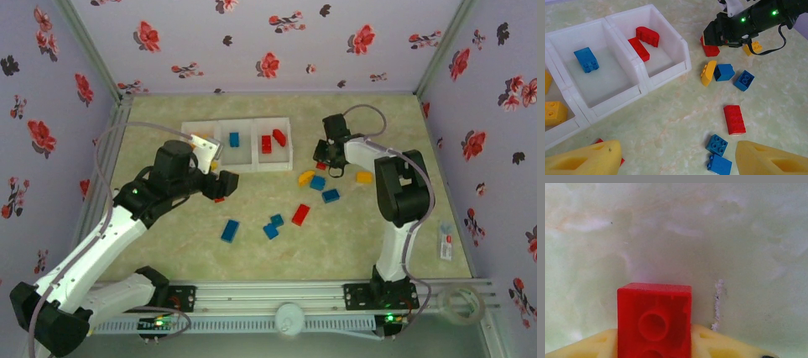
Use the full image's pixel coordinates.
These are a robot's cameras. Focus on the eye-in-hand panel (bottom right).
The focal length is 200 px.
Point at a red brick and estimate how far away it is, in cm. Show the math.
Pixel: (654, 315)
Endpoints: (617, 332), (690, 332)
Apparent size = 690 − 617 = 73 px
Real size ≈ 3.1 cm
Distance from the camera = focal length × real size ÷ apparent size = 200 × 3.1 ÷ 73 = 8.5 cm
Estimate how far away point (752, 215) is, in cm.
9.4
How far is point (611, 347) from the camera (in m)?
0.07
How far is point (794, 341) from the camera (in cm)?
9.2
